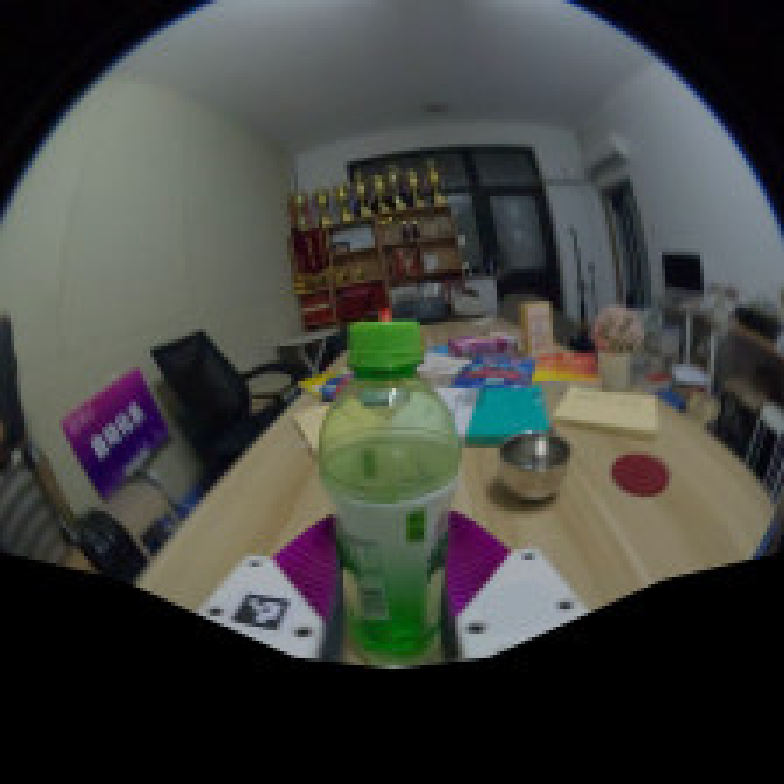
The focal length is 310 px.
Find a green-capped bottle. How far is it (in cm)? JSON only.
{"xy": [386, 446], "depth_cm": 9.0}
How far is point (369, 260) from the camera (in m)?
2.854
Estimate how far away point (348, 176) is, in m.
2.635
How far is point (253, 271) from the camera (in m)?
2.184
